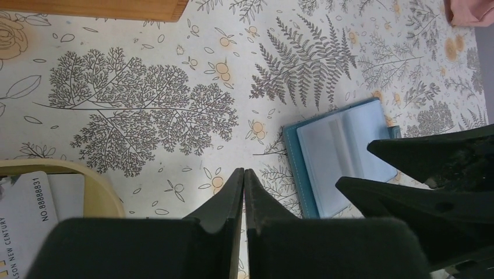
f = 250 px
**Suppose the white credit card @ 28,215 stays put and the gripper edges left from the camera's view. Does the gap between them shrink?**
yes

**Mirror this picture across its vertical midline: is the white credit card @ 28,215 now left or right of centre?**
right

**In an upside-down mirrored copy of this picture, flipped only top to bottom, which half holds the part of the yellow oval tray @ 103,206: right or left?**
left

